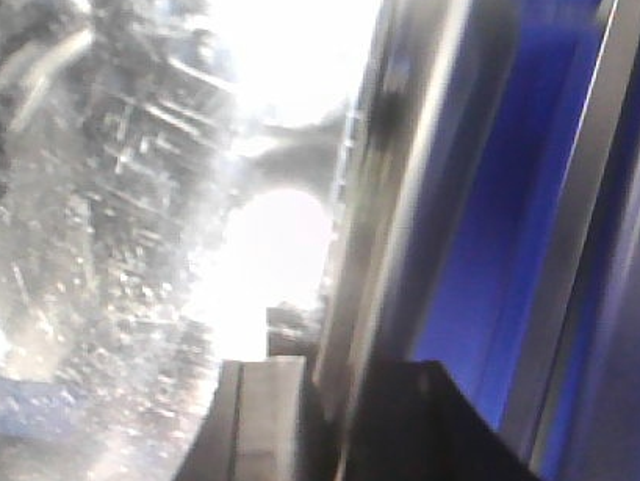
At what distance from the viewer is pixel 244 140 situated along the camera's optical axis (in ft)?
0.458

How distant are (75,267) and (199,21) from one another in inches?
2.06

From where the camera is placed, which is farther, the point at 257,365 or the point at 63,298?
the point at 63,298

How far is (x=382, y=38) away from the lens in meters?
0.128

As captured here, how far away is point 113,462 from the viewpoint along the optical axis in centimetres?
14.8

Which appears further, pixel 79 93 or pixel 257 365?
pixel 79 93

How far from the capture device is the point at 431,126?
0.125 m

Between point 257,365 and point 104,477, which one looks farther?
point 104,477

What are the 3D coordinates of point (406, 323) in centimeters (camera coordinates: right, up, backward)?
(2.3, -2.2, -21.0)

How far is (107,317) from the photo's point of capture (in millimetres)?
147

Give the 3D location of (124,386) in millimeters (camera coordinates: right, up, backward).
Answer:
(-37, -27, -148)

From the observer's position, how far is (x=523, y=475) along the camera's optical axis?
8.1 cm

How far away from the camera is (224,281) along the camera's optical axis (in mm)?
142

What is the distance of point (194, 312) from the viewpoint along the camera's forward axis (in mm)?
144

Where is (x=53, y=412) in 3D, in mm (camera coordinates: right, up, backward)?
(-51, -33, -149)

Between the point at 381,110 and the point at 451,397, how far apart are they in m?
0.051

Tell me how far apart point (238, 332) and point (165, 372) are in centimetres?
1.7

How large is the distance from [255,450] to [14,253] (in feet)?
0.281

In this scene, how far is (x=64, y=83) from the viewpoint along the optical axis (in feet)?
0.492

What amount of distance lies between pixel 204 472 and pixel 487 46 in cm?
16.0
